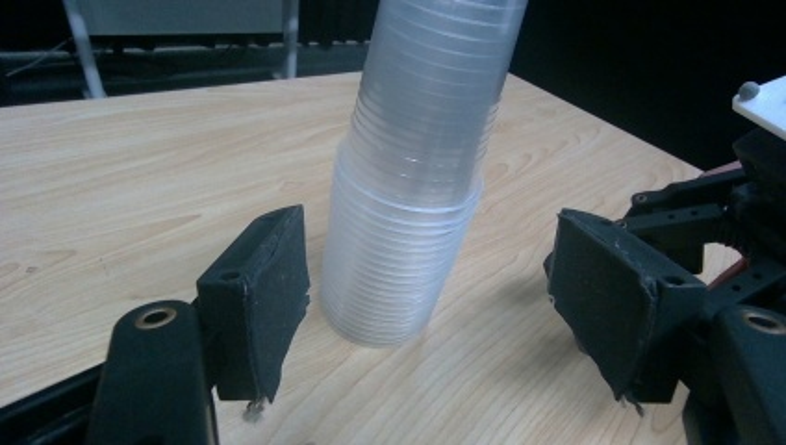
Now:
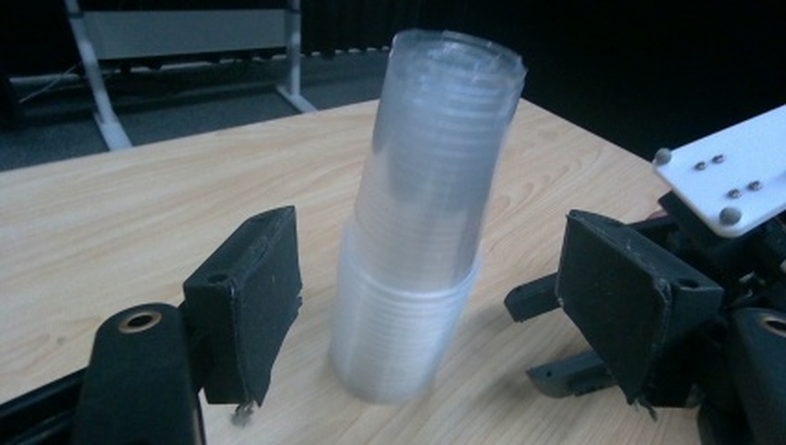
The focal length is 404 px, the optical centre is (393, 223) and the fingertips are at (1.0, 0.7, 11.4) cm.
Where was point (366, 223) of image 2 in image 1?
[361, 142]
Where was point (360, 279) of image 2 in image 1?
[355, 194]
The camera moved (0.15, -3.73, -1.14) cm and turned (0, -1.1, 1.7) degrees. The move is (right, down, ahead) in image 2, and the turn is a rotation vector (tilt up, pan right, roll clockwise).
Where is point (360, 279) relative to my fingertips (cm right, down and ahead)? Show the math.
Match in image 1: (355, 194)
Lens distortion: small
Corrected for the turn = (355, 194) rotated by (0, 1.1, -1.7) degrees = (362, 195)
Disparity in y = 195 − 279 = -84 px
Pixels from centre = 195 − 223 = -28 px
Depth = (focal length × move down − pixels from centre × move ahead) ÷ disparity = (404 × (-3.73) − (-28) × (-1.14)) ÷ (-84) = (-1506.92 − 31.92) ÷ (-84) = -1538.84 ÷ (-84) = 18.3 cm
Right of the camera = (x − centre x) × depth ÷ focal length = (360 − 393) × 18.3 ÷ 404 = -1.5 cm
Down from the camera = (y − centre y) × depth ÷ focal length = (279 − 223) × 18.3 ÷ 404 = 2.5 cm
Offset = (right, down, depth) − fingertips = (-1.5, 2.5, 18.3) − (1.0, 0.7, 11.4) = (-2.5, 1.8, 6.9) cm
Is that point where the fingertips would close? no
